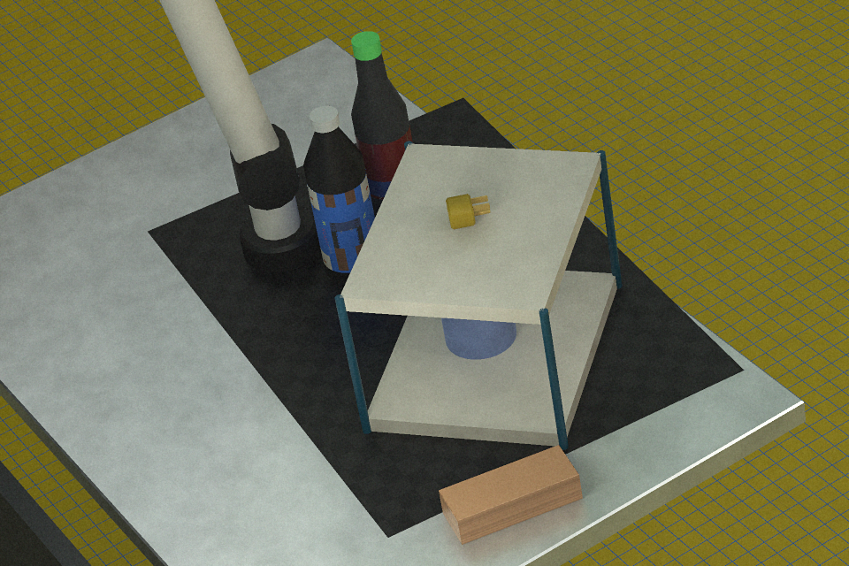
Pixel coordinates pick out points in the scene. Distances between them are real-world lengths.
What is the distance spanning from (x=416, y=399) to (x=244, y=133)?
13.70 inches

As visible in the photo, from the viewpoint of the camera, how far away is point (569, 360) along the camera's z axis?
278.6 cm

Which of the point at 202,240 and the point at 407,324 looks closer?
the point at 407,324

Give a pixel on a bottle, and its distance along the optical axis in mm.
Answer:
(378,117), 2935 mm

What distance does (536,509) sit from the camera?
2.637 meters

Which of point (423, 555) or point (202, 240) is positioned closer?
point (423, 555)

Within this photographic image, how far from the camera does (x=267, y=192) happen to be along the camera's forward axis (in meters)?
2.928

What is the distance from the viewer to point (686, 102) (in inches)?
169.77

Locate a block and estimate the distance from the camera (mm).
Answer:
[510,494], 2624 mm

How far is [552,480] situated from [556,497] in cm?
1.9

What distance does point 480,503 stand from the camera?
262.0 cm

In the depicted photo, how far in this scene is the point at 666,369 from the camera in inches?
109.45

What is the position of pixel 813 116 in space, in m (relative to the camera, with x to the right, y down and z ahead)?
(0.597, -0.256, 4.236)

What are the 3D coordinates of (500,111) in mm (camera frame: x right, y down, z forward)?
(121, -271, 4363)

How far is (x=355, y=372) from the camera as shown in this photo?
271.8cm

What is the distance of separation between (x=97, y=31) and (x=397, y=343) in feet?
6.582

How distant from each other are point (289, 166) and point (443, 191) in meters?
0.217

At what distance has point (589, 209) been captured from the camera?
4.136 meters

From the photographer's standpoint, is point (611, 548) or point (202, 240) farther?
point (611, 548)
